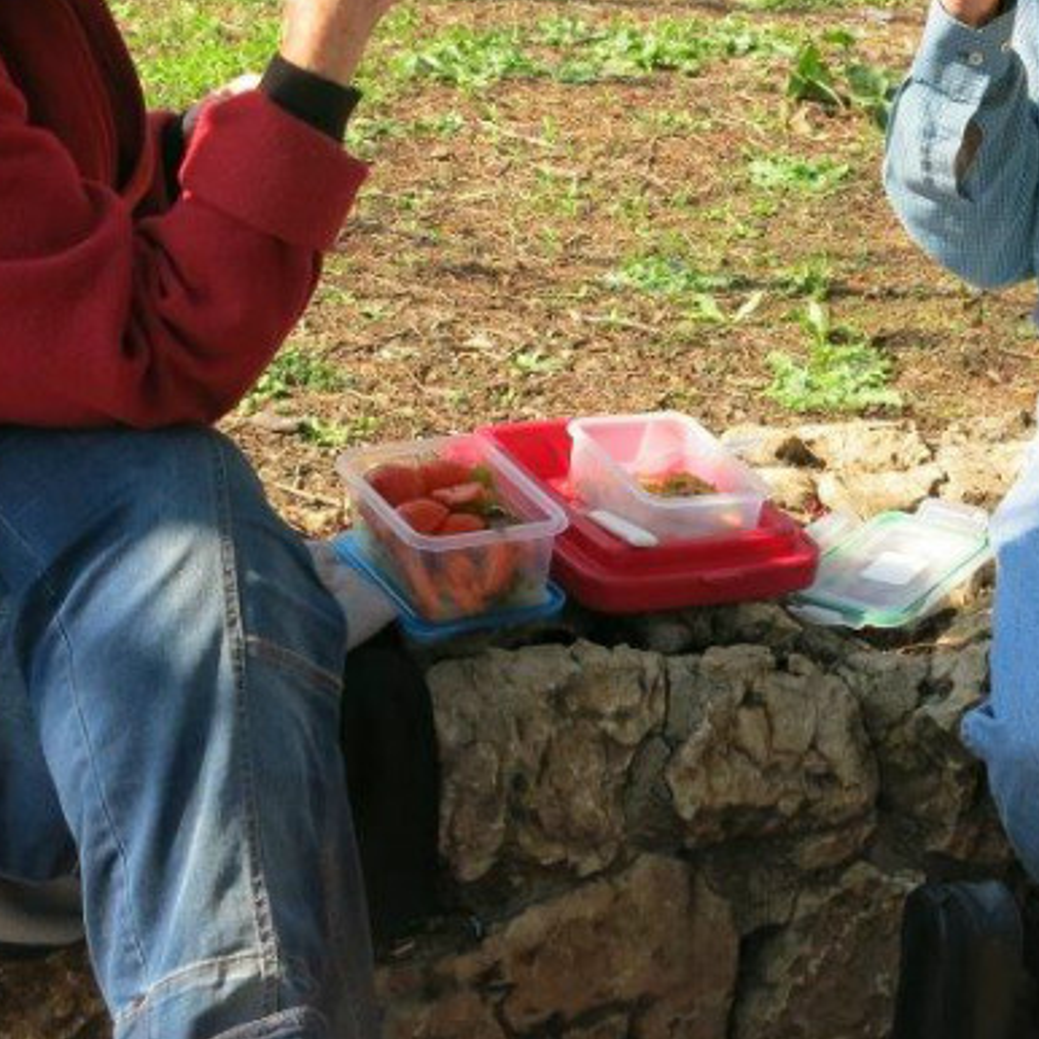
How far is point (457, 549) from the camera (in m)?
2.629
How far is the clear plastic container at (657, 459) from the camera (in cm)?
287.5
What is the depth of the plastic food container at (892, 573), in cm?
297.9
